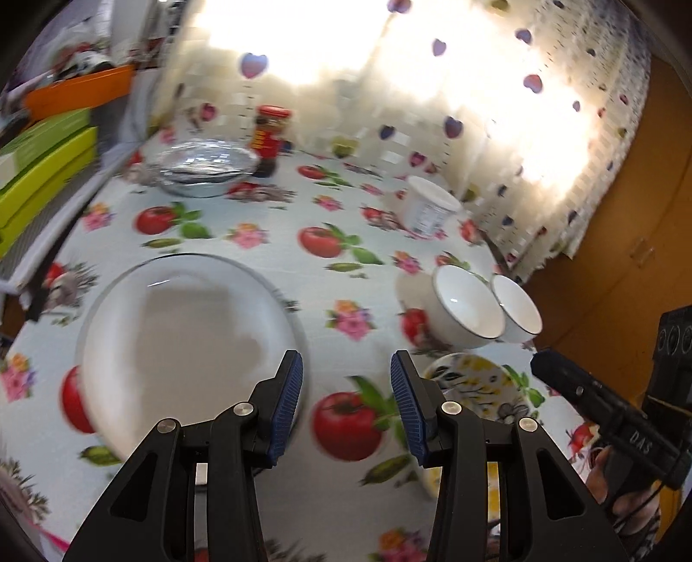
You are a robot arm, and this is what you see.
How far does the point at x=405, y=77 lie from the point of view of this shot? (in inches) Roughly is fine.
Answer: 18 inches or so.
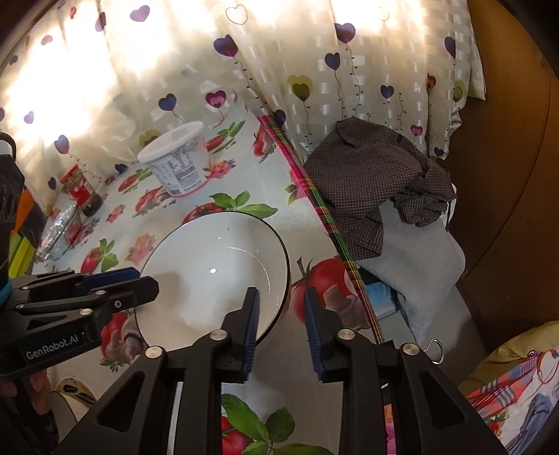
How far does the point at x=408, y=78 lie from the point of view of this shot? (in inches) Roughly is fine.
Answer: 16 inches or so.
